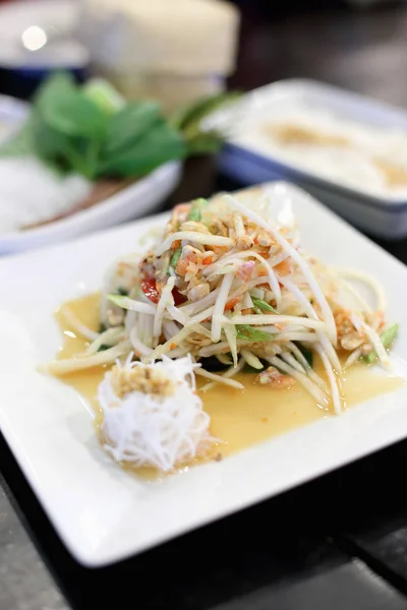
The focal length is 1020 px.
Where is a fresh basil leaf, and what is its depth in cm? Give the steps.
Position in the image: (146, 154)
Edge pixels: (99, 174), (181, 137)
Apparent size = sqrt((181 - 99)^2 + (174 - 137)^2) = 90 px
True size: about 7.0 cm
Depth = focal length * true size / apparent size = 1020 * 7.0 / 90 = 79.3 cm
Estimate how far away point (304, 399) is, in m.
0.566
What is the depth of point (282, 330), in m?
0.585
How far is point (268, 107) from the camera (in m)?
0.941
